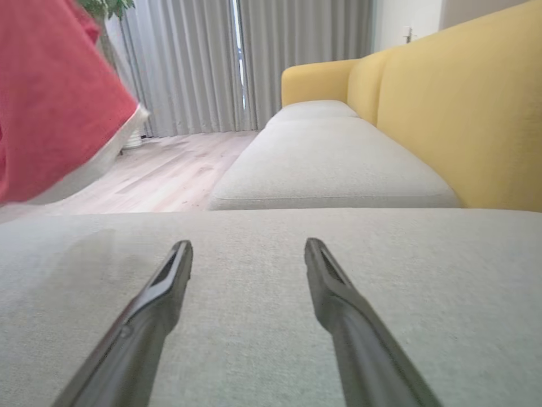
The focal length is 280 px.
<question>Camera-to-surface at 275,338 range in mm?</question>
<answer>214</answer>
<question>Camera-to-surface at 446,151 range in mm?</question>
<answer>725</answer>
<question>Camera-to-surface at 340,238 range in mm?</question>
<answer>352</answer>
